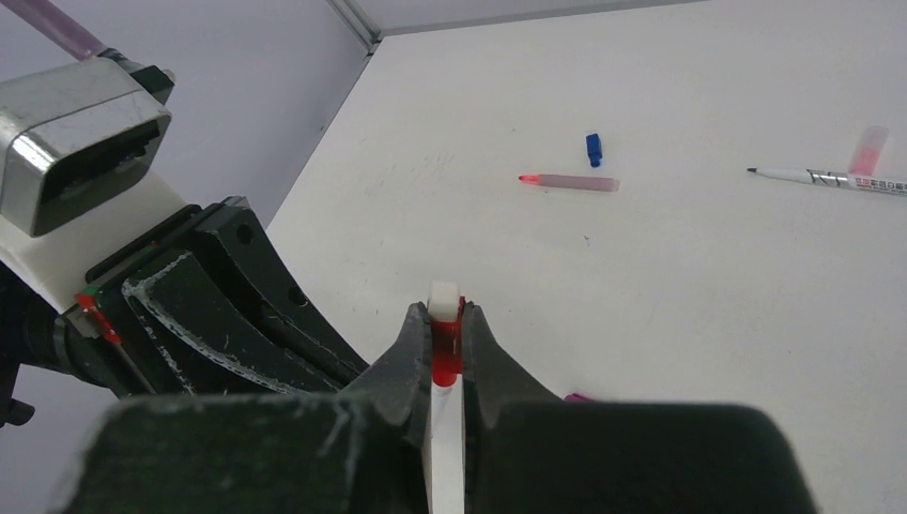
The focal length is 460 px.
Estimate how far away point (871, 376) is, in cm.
28.1
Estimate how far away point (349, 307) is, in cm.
53.1
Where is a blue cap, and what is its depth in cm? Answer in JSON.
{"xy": [594, 149], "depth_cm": 44.6}
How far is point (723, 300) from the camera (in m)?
0.341
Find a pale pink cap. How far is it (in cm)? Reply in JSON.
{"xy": [869, 148], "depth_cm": 33.7}
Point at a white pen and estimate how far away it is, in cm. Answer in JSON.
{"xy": [829, 179], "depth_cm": 33.6}
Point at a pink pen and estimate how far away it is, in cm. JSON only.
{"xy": [572, 182], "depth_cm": 45.1}
